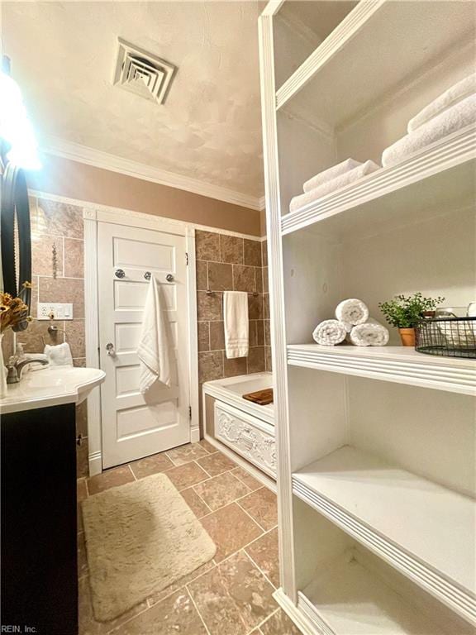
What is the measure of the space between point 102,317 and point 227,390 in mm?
1156

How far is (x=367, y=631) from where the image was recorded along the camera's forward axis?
762 millimetres

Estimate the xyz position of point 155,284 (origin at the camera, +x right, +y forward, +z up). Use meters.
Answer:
(-0.69, 2.01, 0.28)

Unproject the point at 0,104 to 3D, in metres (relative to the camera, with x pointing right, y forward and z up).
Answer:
(-1.00, 1.01, 0.90)

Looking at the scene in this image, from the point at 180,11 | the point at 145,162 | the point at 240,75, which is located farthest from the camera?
the point at 145,162

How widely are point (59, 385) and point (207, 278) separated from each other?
5.25ft

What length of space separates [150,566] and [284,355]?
1145 mm

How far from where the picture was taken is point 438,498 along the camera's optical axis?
0.70 meters

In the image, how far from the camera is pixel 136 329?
198 centimetres

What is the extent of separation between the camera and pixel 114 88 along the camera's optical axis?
134 cm

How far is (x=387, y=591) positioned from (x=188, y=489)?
3.68ft

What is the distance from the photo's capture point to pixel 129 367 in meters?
1.94

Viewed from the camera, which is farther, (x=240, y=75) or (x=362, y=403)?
(x=240, y=75)

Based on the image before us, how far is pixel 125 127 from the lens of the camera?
1618 millimetres

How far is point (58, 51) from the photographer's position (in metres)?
1.16

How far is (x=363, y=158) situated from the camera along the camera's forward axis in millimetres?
918

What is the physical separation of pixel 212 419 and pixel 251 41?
2.43m

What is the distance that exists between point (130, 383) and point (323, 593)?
5.45 feet

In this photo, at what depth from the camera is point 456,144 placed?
0.48 m

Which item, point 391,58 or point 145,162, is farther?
point 145,162

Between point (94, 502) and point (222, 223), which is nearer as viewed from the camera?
point (94, 502)

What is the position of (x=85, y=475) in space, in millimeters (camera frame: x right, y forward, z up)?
(-1099, 1731, -1135)

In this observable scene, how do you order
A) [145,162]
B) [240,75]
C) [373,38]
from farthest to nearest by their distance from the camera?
1. [145,162]
2. [240,75]
3. [373,38]
